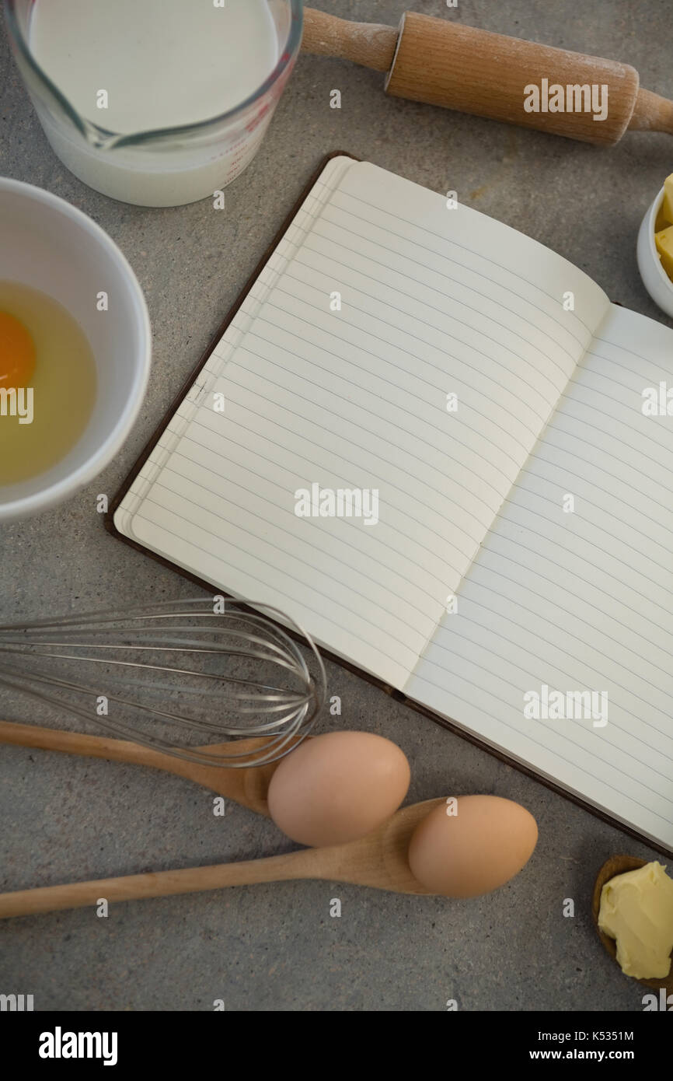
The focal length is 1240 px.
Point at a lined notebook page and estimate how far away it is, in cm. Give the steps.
Position in the image: (375, 418)
Opposite edges: (267, 600), (492, 224)
Apparent span = sqrt((492 - 267)^2 + (600 - 224)^2) = 438 px
Physical span: about 18.4 cm
Depth = focal length * physical span / apparent span = 1240 * 18.4 / 438 = 52.1 cm
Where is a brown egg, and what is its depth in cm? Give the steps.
Position in the image: (337, 787)
Opposite edges: (271, 814), (406, 760)
Apparent span = sqrt((406 - 271)^2 + (814 - 760)^2) = 145 px
Physical span: about 5.7 cm
Depth = focal length * physical span / apparent span = 1240 * 5.7 / 145 = 48.7 cm
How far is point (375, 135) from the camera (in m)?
0.548
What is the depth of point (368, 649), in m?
0.505
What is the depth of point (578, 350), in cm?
53.0
